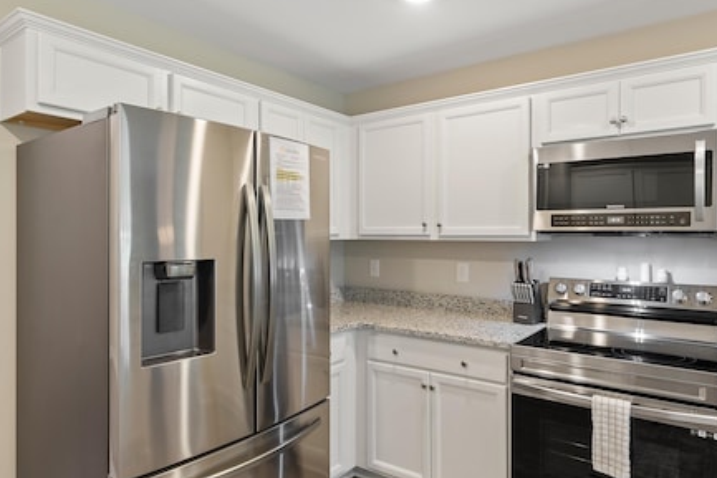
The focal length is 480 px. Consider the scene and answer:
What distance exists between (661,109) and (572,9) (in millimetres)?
653

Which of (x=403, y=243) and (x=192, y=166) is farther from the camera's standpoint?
(x=403, y=243)

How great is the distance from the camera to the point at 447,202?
2852 millimetres

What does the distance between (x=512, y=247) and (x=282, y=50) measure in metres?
1.83

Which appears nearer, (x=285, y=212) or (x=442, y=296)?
(x=285, y=212)

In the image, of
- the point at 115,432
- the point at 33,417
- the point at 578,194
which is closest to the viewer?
the point at 115,432

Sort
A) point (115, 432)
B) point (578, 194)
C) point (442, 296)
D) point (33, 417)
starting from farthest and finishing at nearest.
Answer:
point (442, 296), point (578, 194), point (33, 417), point (115, 432)

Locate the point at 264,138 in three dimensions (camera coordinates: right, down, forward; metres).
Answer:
(-0.36, -0.39, 1.90)

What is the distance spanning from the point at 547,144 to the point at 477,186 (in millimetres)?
442

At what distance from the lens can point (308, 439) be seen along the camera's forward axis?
6.97 ft

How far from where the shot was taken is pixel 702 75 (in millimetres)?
2071

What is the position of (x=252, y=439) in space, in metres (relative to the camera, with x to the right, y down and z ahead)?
(-0.40, 0.76, 1.87)

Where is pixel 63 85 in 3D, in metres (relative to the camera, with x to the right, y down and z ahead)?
(-1.11, -0.58, 1.89)

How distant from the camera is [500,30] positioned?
258 centimetres

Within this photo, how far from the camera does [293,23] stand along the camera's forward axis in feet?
8.39

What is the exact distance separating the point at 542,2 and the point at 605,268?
1393 mm

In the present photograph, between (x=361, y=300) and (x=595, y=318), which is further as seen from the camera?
(x=361, y=300)

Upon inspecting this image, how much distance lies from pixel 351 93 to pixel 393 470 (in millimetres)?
2612

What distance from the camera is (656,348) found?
2.16m

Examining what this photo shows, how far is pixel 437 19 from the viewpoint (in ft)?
8.07

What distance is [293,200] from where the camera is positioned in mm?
2044

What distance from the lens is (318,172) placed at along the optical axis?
2199 mm

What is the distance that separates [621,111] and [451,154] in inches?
36.1
